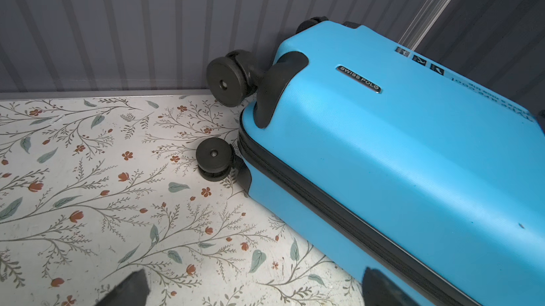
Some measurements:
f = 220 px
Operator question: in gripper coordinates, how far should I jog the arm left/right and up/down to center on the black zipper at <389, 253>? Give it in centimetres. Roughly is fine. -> right by 14 cm / down by 10 cm
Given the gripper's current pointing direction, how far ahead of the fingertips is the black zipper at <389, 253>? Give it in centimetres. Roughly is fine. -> 10 cm
